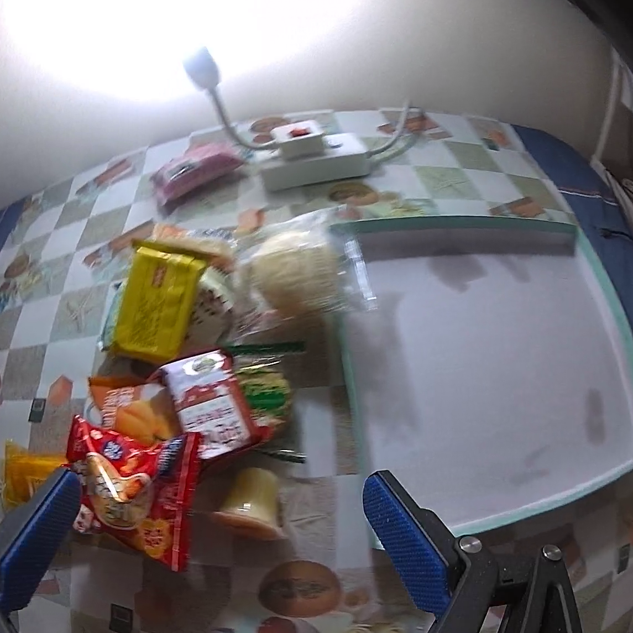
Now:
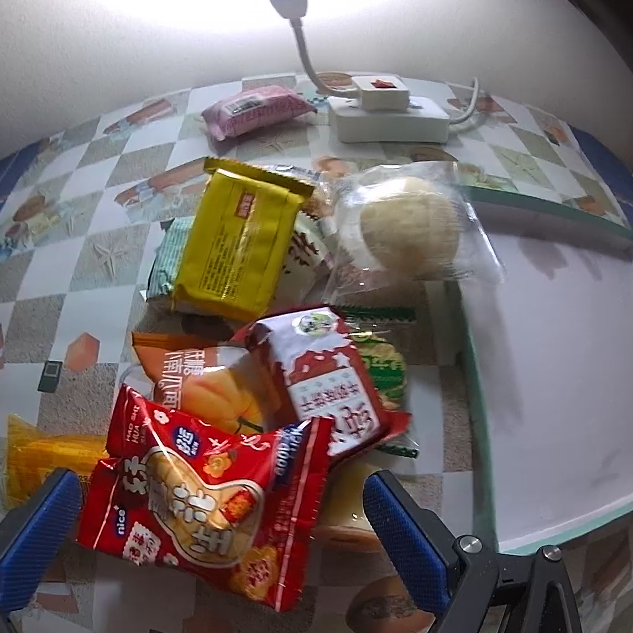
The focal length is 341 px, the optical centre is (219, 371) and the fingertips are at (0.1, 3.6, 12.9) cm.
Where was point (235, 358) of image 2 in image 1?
[155, 392]
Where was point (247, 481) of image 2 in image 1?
[142, 473]
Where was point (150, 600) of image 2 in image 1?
[111, 578]
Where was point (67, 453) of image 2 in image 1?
[45, 464]
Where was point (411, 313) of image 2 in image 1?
[302, 345]
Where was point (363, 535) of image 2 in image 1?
[254, 523]
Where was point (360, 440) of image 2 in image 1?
[231, 448]
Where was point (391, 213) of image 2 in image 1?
[269, 267]
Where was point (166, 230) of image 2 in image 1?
[116, 292]
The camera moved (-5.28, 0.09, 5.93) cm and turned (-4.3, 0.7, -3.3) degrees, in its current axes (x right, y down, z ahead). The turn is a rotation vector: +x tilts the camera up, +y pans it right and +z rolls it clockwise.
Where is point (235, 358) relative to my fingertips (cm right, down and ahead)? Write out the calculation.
Same point in image 1: (155, 392)
Lens distortion: small
Corrected for the turn = (155, 392) rotated by (4.3, -0.7, 3.3) degrees = (150, 363)
Shift in x = 150 − 235 = -85 px
Pixels from centre = 150 − 219 = -69 px
Depth = (focal length × move right − pixels from centre × move ahead) ÷ shift = (341 × (-5.28) − (-69) × 5.93) ÷ (-85) = (-1800.48 − (-409.17)) ÷ (-85) = -1391.31 ÷ (-85) = 16.4 cm
Right of the camera = (x − centre x) × depth ÷ focal length = (235 − 219) × 16.4 ÷ 341 = 0.8 cm
Down from the camera = (y − centre y) × depth ÷ focal length = (358 − 371) × 16.4 ÷ 341 = -0.6 cm
From the fingertips = (right, down, depth) − fingertips = (0.8, -0.6, 16.4) − (0.1, 3.6, 12.9) = (0.7, -4.2, 3.5) cm
Between the fingers? no
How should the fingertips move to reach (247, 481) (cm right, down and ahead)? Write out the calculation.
Same point in image 1: (142, 473)
Lens distortion: small
Corrected for the turn = (142, 473) rotated by (4.3, -0.7, 3.3) degrees = (134, 441)
Shift in x = 134 − 247 = -113 px
Pixels from centre = 134 − 219 = -85 px
Depth = (focal length × move right − pixels from centre × move ahead) ÷ shift = (341 × (-5.28) − (-85) × 5.93) ÷ (-113) = (-1800.48 − (-504.05)) ÷ (-113) = -1296.43 ÷ (-113) = 11.5 cm
Right of the camera ≈ 1.0 cm
Down from the camera ≈ 3.9 cm
From the fingertips = (right, down, depth) − fingertips = (1.0, 3.9, 11.5) − (0.1, 3.6, 12.9) = (0.9, 0.3, -1.4) cm
Between the fingers? yes
